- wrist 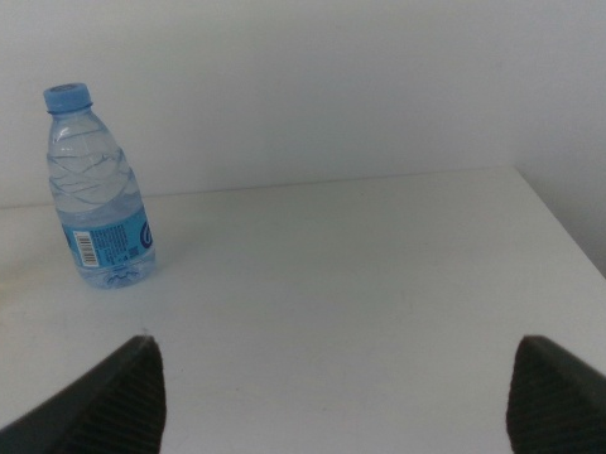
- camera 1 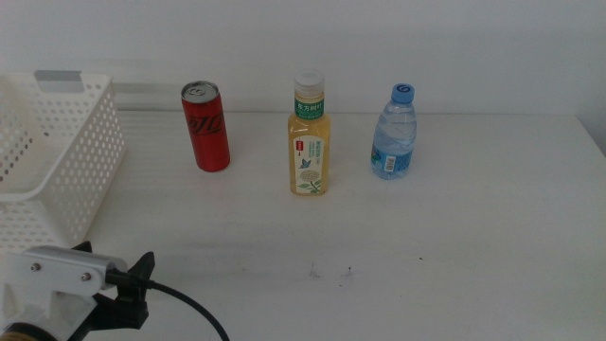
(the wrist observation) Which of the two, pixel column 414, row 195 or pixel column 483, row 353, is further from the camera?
pixel column 414, row 195

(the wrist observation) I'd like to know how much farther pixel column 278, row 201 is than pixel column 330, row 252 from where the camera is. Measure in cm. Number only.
10.8

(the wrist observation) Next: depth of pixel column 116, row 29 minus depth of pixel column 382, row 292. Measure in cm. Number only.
12.6

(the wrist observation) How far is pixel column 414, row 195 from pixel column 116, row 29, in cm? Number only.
34.1

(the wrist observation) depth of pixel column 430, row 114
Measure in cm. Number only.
60.6

